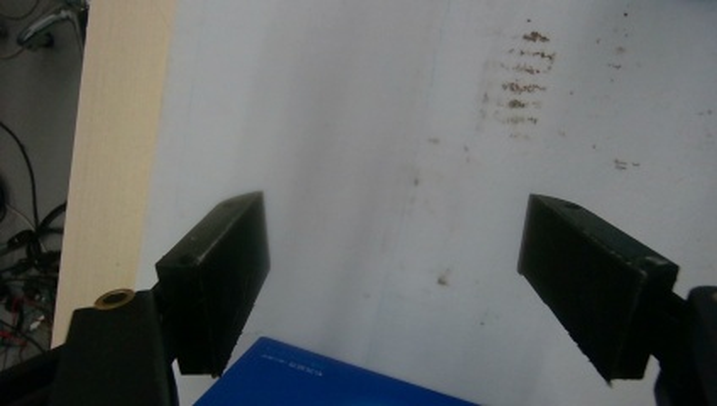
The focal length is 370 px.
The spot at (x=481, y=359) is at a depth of 27.2 cm.
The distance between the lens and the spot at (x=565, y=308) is 8.5 cm.
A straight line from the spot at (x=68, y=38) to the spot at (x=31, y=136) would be 31.7 cm long.
